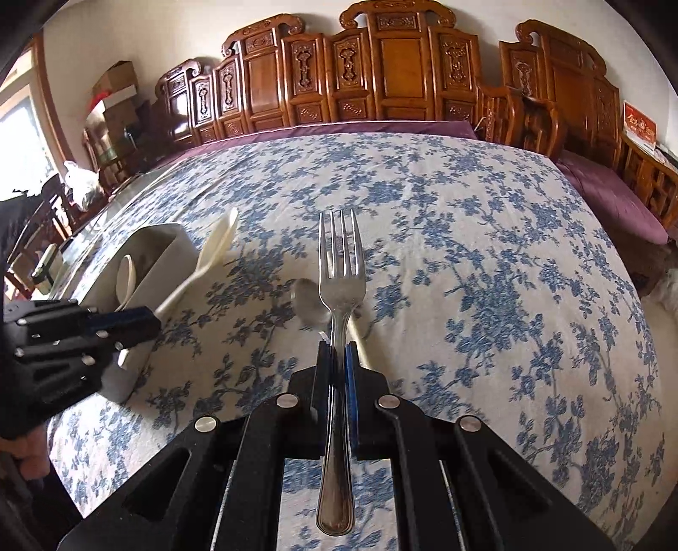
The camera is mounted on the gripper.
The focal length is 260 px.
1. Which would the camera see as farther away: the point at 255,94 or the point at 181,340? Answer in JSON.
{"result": "point at 255,94"}
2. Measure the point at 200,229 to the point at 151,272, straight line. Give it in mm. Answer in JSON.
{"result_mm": 154}
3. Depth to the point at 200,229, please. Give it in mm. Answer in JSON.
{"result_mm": 341}
